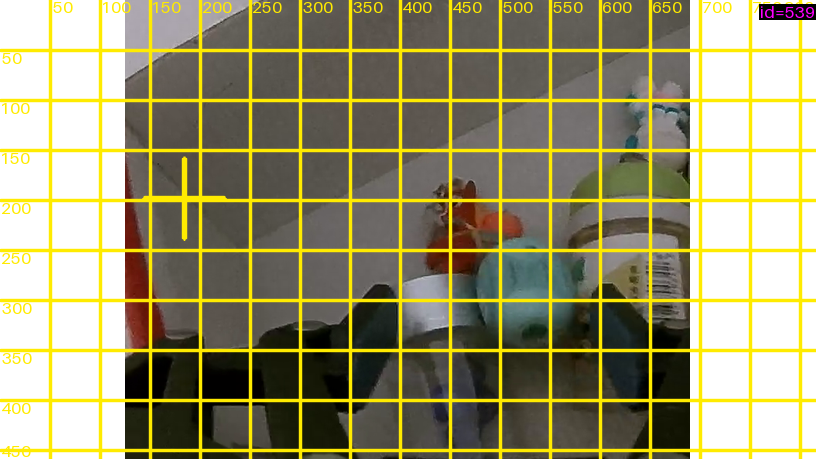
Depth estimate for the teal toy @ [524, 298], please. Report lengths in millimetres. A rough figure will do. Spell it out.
One hundred fifty-two millimetres.

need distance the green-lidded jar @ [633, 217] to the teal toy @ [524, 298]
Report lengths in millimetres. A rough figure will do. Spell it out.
Fifty-six millimetres.

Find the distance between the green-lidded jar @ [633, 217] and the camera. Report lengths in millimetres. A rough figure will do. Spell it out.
One hundred eighty-one millimetres.

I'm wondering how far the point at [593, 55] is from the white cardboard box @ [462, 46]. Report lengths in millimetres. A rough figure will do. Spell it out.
Seventy-four millimetres.

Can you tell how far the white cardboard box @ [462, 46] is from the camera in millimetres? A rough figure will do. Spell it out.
Two hundred twelve millimetres.

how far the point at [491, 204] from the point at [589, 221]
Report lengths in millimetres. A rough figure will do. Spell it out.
Sixty-two millimetres.

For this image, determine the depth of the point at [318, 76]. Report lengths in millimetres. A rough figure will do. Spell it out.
One hundred ninety-five millimetres.

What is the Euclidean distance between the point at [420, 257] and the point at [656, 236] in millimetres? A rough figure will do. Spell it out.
Ninety-seven millimetres.

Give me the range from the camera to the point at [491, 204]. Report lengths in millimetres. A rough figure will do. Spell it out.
Two hundred forty-two millimetres.

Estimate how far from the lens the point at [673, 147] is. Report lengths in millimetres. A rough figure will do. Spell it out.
Two hundred eight millimetres.

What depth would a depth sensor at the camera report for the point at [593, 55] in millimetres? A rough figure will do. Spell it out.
Two hundred forty-seven millimetres.

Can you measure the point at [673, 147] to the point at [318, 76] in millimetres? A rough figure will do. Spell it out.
One hundred thirty-seven millimetres.

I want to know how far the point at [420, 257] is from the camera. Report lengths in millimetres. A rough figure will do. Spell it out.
Two hundred thirty-nine millimetres.

